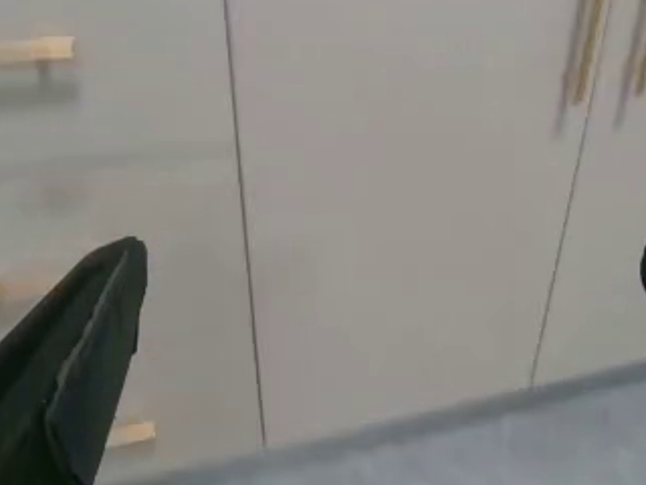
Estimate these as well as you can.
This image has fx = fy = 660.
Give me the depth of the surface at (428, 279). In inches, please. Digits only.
33.7
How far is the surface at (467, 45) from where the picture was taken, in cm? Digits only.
69.6
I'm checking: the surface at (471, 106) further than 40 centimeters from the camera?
yes
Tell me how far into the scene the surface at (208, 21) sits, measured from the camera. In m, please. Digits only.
0.607
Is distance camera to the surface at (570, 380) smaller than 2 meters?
yes
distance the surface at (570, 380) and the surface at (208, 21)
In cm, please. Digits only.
84.6
